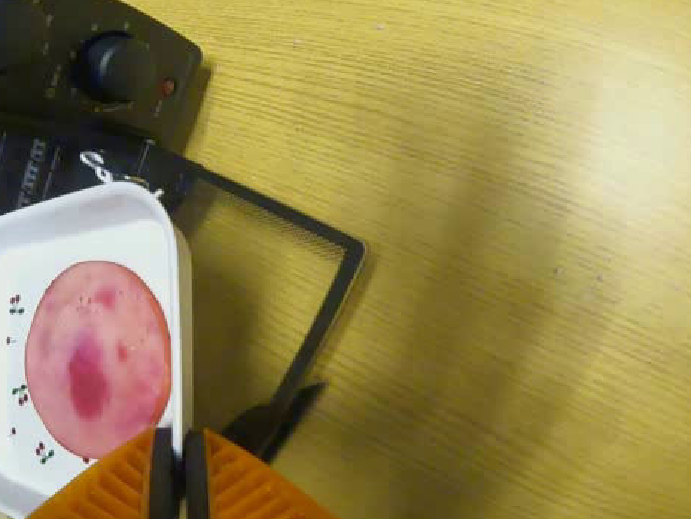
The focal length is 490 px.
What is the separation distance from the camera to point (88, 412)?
0.168 metres

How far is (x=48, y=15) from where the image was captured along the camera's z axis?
0.156 meters

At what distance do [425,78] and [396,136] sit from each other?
0.037 meters

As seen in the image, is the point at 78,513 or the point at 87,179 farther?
the point at 87,179

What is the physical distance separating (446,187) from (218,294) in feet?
0.480

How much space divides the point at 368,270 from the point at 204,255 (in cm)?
10.1

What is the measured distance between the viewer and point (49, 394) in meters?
0.177

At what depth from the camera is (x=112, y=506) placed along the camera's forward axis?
3.58 inches

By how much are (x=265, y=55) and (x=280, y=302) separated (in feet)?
0.526

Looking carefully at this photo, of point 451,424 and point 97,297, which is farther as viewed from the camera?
point 451,424

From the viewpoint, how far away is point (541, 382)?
214mm

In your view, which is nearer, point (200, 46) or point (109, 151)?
point (109, 151)

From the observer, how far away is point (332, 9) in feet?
0.786

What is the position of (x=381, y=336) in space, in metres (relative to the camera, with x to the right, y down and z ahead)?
(0.020, 0.044, 0.245)

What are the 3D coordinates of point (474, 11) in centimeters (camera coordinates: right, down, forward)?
(7.7, -13.9, 21.5)

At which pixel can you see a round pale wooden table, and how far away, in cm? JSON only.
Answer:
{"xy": [563, 175], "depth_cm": 20.9}

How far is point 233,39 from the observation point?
0.263 meters

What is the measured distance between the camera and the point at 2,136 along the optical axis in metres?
0.174
